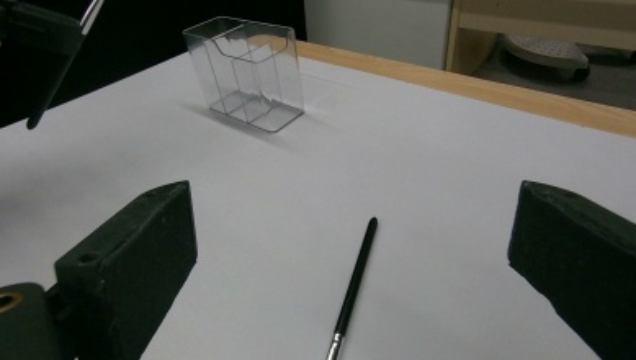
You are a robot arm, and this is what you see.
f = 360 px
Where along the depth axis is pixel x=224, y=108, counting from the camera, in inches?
Approx. 17.3 inches.

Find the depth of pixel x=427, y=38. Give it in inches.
Approx. 58.5 inches.

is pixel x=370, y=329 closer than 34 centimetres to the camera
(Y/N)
Y.

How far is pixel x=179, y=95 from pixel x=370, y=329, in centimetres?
Approx. 42.4 centimetres.

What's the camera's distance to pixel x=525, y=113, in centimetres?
Approx. 38.4 centimetres.

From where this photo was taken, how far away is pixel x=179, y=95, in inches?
Approx. 19.9 inches.

